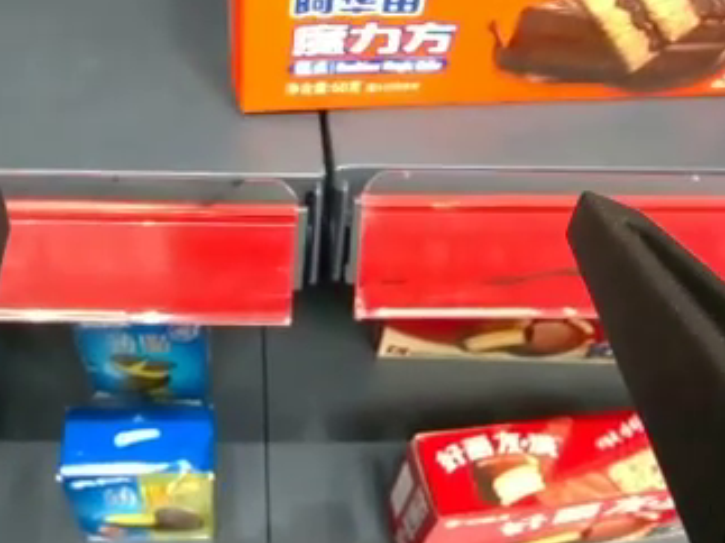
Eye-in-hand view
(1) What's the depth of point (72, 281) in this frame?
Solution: Along the camera's viewing axis, point (72, 281) is 21.8 centimeters out.
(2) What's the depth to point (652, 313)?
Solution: Point (652, 313) lies at roughly 10.7 centimeters from the camera.
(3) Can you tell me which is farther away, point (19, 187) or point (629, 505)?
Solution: When point (19, 187) and point (629, 505) are compared by camera distance, the farther is point (629, 505).
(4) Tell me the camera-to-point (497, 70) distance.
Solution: The range from the camera to point (497, 70) is 23.9 centimeters.
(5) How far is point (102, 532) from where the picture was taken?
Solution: From where the picture was taken, point (102, 532) is about 50.8 centimeters away.
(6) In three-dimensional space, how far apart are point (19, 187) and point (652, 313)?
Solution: The real-world distance between point (19, 187) and point (652, 313) is approximately 17.9 centimeters.
